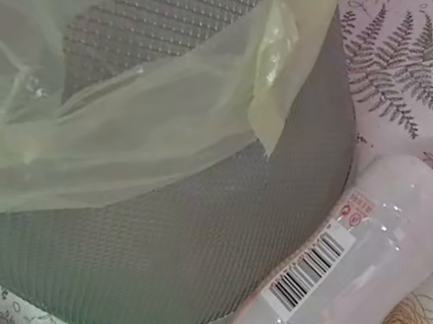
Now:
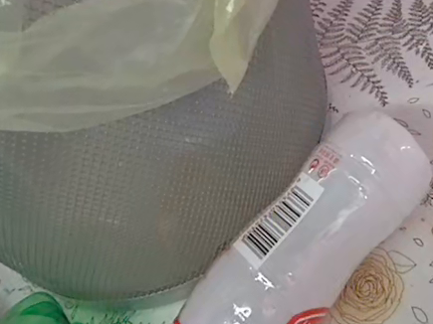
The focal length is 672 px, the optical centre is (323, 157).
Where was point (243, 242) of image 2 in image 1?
[270, 290]
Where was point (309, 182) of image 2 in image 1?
[339, 230]
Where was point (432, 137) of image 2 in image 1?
out of view
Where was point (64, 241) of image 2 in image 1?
[88, 289]
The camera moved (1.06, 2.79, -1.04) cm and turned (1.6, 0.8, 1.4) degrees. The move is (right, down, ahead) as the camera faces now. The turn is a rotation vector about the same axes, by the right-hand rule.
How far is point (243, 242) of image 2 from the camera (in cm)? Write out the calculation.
In image 1: (270, 290)
Lens distortion: small, but non-square pixels can throw off triangulation
Depth by eye ≈ 30.5 cm
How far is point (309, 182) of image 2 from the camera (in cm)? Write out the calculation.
In image 1: (339, 230)
Lens distortion: small, but non-square pixels can throw off triangulation
Depth by eye ≈ 31.0 cm
